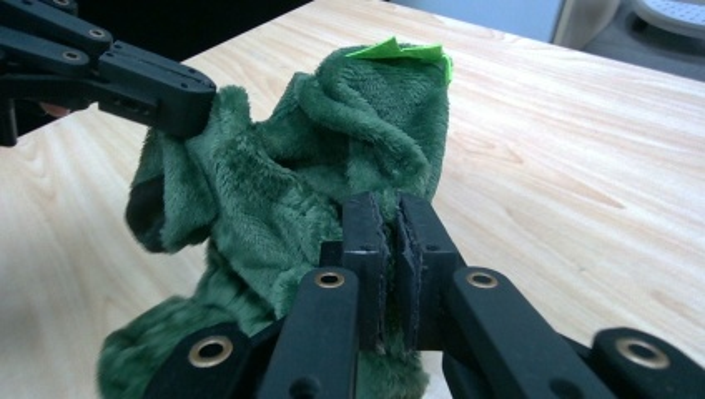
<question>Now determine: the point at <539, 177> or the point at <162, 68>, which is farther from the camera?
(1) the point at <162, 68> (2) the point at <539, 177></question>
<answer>(2)</answer>
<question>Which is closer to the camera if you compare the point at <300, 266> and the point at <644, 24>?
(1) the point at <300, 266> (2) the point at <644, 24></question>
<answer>(1)</answer>
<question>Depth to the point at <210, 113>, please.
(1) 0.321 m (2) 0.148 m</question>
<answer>(2)</answer>
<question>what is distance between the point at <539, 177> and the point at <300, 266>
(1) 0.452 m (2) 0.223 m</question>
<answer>(2)</answer>
